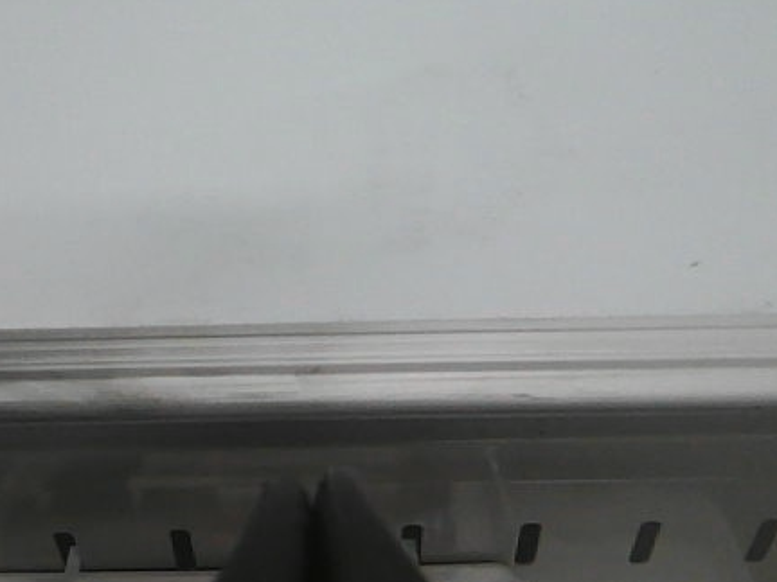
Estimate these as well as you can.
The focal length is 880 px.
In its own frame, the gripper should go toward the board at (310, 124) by 0.1 cm to the left and 3.9 cm up.
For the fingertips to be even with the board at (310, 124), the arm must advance 10.3 cm.
